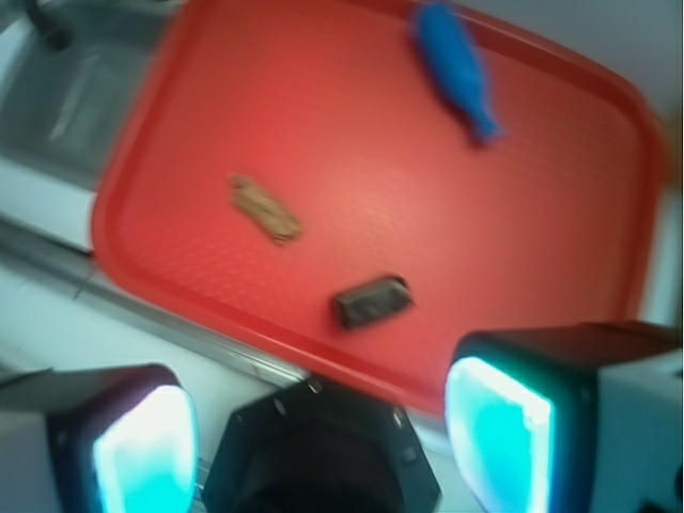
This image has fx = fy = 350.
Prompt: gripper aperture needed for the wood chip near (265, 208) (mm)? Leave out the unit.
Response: 23

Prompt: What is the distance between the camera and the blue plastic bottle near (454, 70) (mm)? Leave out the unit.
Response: 251

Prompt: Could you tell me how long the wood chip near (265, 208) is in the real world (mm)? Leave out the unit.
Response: 64

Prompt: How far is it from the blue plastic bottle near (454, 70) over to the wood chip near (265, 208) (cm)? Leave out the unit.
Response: 17.2

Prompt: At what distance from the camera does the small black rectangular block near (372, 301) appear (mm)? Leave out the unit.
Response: 224

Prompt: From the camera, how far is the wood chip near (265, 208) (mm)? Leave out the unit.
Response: 256

